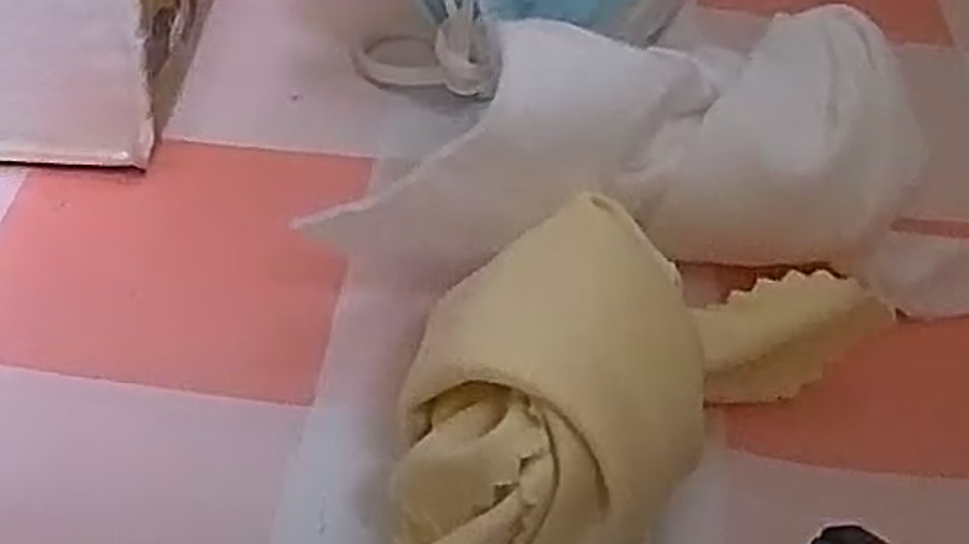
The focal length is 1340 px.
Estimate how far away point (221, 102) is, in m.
0.232
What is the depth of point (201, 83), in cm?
23.6
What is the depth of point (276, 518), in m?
0.163
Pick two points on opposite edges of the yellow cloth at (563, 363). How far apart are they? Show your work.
True size ≈ 3.4 cm
Edges: (476, 273), (678, 483)
Size in pixels = √((678 − 476)² + (483 − 273)²) = 291 px
